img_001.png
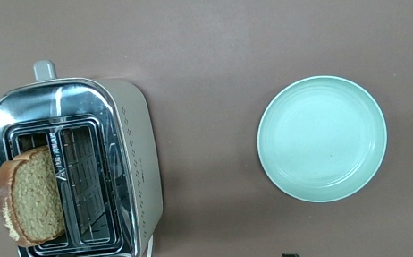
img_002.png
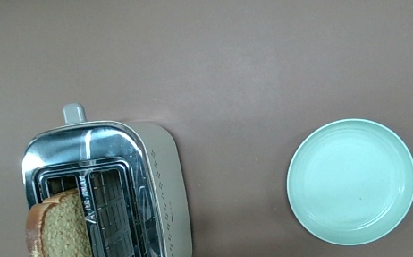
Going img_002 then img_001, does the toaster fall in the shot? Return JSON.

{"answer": "no"}

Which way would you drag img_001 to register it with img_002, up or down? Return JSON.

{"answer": "down"}

